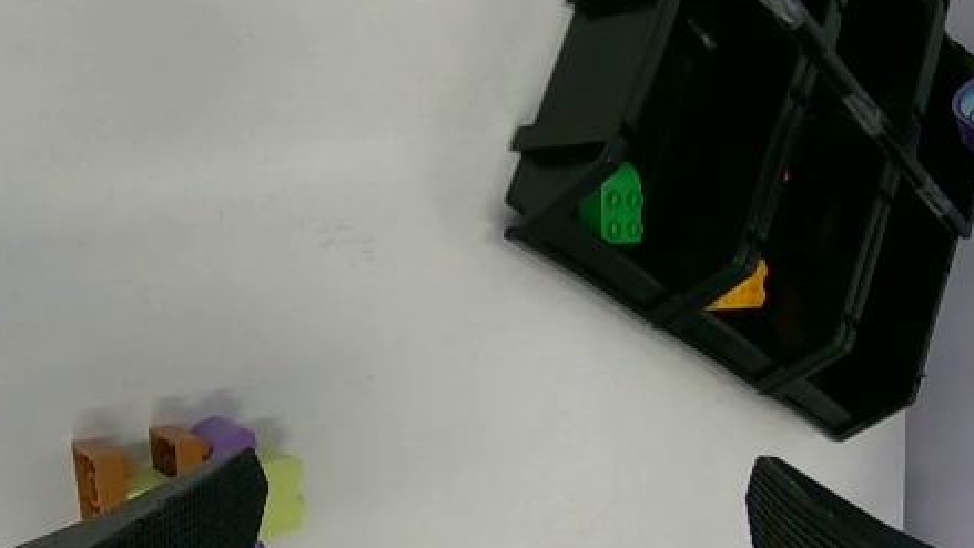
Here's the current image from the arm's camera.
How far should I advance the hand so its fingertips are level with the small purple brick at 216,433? In the gripper's forward direction, the gap from the tips to the small purple brick at 216,433 measures 11.6 cm.
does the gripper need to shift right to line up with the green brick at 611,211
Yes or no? yes
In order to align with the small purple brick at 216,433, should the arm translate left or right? Measured against the claw, the small purple brick at 216,433 lies left.
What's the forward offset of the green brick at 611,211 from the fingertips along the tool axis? Along where the gripper points, the separation between its tips and the green brick at 611,211 is 29.0 cm.
